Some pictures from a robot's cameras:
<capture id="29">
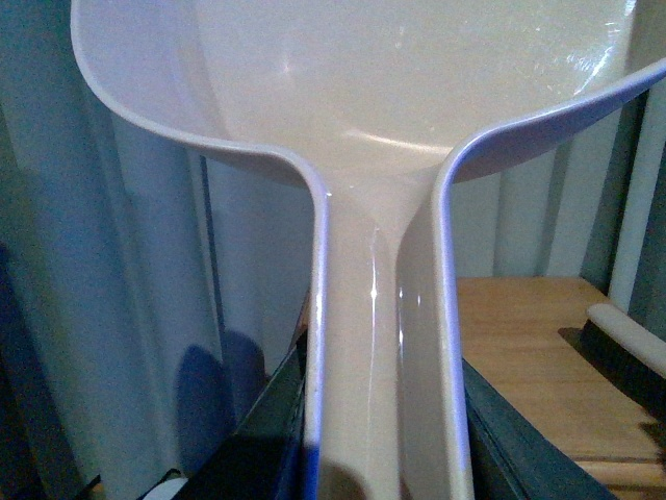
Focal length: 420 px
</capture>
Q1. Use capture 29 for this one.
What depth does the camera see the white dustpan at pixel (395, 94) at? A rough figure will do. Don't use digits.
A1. seventeen centimetres

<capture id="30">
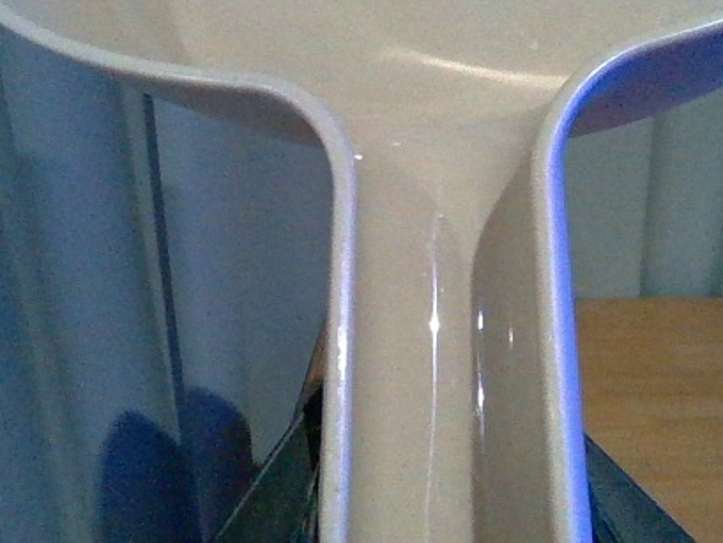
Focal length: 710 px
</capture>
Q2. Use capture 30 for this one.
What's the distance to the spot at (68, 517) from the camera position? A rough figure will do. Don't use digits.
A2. eighty-two centimetres

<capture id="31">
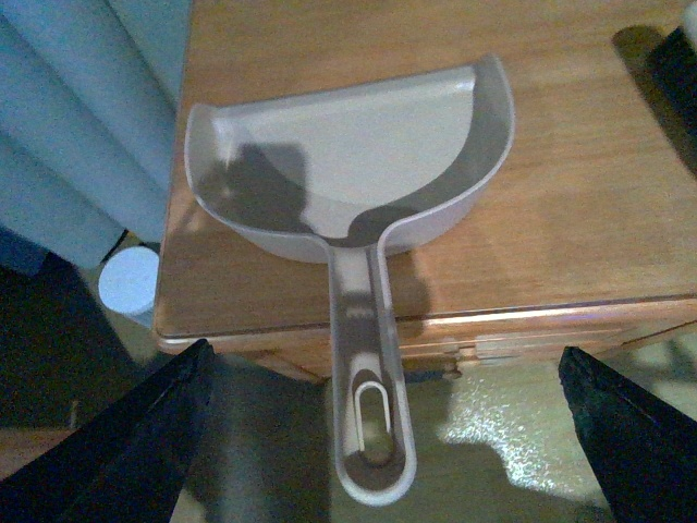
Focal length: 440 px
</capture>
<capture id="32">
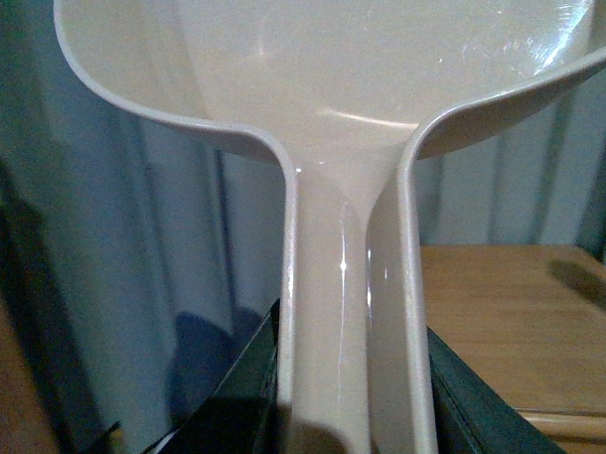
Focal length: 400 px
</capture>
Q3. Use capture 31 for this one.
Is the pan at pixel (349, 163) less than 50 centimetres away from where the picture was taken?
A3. yes

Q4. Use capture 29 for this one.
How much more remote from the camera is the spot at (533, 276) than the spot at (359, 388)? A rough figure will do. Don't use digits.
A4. sixty-eight centimetres

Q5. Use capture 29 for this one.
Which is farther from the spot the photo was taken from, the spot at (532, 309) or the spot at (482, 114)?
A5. the spot at (532, 309)

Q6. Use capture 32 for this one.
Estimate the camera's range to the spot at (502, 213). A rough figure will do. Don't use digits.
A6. seventy-four centimetres

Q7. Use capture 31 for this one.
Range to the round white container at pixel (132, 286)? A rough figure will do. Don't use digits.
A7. sixty-seven centimetres

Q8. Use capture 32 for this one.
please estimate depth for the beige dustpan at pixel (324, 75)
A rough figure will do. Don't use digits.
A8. eighteen centimetres

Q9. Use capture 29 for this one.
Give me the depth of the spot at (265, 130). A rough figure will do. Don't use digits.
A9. eighteen centimetres

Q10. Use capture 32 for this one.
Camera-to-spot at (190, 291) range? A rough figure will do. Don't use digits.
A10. seventy-four centimetres

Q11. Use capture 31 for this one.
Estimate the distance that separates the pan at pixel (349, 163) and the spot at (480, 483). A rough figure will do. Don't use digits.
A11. fifty-six centimetres

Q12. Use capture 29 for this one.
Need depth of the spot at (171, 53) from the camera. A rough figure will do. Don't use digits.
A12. nineteen centimetres

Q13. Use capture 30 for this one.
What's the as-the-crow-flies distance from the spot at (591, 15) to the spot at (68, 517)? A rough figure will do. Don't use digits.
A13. eighty-four centimetres

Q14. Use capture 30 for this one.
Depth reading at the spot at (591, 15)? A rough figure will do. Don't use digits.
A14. seventeen centimetres

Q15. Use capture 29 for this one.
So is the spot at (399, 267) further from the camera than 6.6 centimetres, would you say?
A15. yes

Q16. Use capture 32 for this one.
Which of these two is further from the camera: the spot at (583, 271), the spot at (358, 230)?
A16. the spot at (583, 271)

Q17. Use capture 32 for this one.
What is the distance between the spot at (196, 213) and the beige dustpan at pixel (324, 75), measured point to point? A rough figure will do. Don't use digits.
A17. fifty-five centimetres

